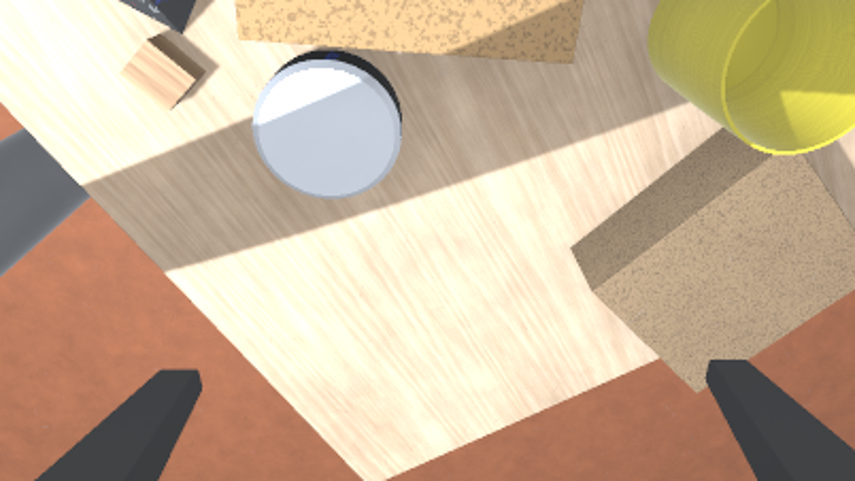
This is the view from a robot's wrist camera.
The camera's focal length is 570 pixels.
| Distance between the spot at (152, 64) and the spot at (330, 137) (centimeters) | 10.5 |
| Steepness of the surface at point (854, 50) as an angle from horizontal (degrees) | 88 |
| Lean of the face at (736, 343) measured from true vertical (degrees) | 90 |
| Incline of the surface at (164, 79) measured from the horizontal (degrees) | 0 |
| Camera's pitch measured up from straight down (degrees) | 30 |
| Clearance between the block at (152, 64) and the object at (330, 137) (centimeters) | 3.6 |
